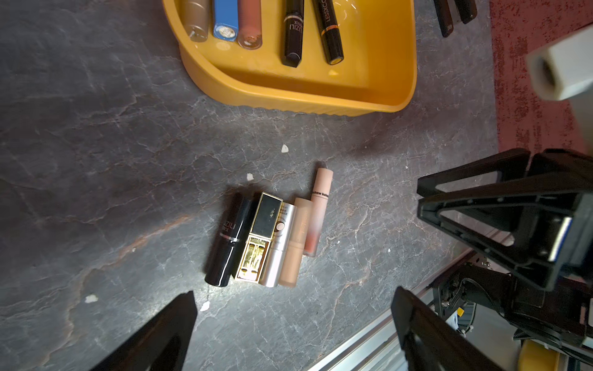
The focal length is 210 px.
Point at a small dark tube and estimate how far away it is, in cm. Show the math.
Pixel: (237, 222)
Opposite edges: (217, 236), (243, 244)
Size in the image = √((243 - 217)² + (244 - 236)²) = 27 px
Real size ≈ 2.4 cm
Depth = focal length × real size / size in the image = 210 × 2.4 / 27 = 18.7 cm
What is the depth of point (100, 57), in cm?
15.3
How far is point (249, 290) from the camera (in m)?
0.208
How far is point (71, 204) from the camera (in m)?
0.145
